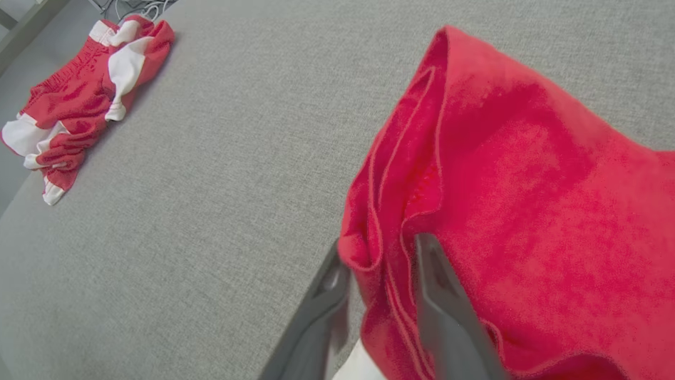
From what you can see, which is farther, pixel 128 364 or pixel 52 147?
pixel 52 147

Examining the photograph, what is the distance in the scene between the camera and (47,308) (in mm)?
294

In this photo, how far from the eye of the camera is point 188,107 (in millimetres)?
324

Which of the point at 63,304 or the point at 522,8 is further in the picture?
the point at 63,304

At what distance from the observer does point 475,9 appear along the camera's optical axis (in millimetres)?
233

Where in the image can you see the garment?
(563,211)

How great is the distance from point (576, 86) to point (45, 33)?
112.10 inches

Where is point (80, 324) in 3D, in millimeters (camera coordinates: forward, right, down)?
(262, -183, 97)

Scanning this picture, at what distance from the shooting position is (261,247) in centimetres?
20.6

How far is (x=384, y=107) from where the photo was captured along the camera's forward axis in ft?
0.710

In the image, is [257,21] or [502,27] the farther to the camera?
[257,21]

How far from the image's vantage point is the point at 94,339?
0.248 meters

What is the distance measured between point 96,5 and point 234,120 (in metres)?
1.926

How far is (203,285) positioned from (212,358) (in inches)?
1.72

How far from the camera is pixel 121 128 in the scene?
0.366 m

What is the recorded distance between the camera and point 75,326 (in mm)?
265

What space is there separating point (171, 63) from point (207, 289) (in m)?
0.278

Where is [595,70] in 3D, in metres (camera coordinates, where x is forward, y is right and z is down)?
(0.168, 0.132, -0.062)
